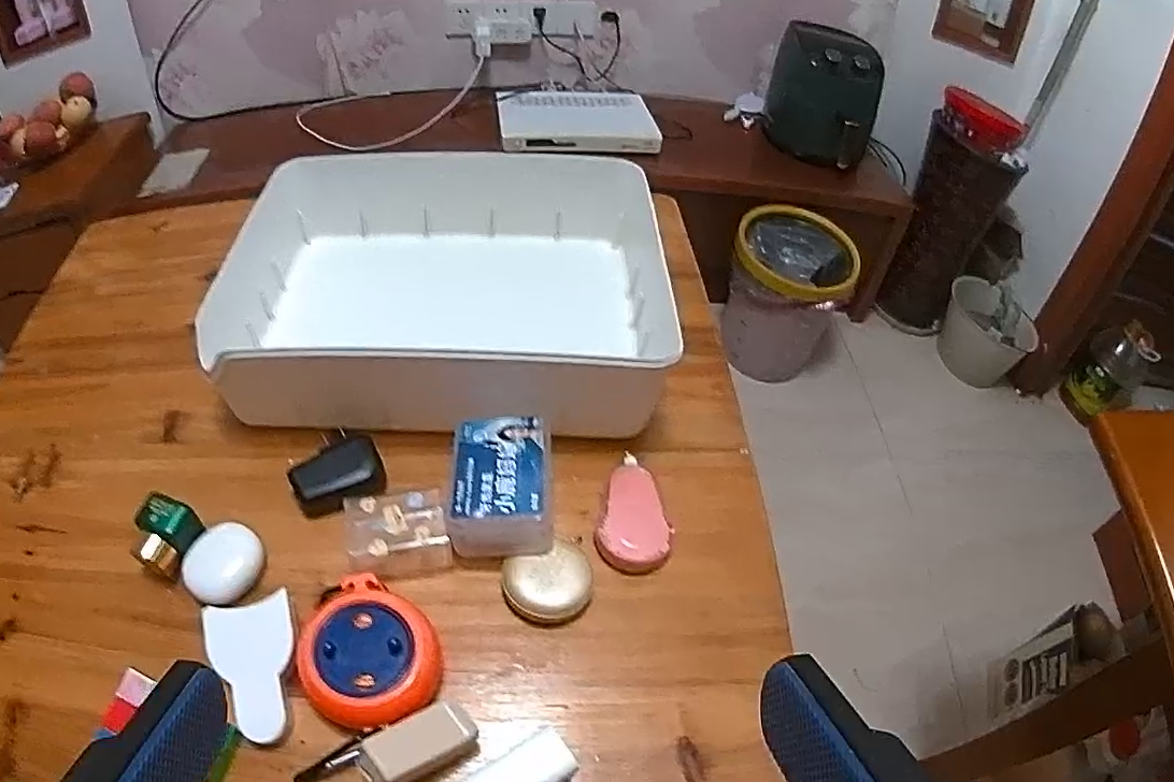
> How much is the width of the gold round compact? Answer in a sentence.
The width of the gold round compact is 5.1 centimeters.
